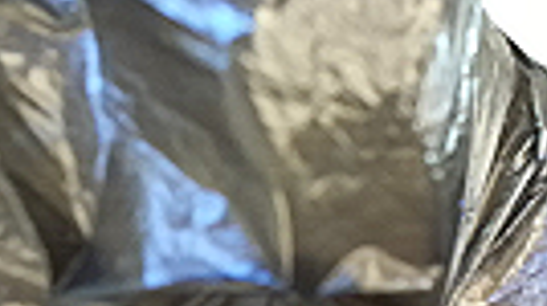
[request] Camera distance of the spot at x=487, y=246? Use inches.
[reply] 4.6 inches
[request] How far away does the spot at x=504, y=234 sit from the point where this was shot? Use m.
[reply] 0.120 meters
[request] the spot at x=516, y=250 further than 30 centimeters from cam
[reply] no
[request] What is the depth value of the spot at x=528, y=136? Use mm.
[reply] 126 millimeters
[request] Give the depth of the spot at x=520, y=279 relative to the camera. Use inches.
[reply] 4.9 inches
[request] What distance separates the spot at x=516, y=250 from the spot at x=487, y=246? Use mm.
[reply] 15 millimeters
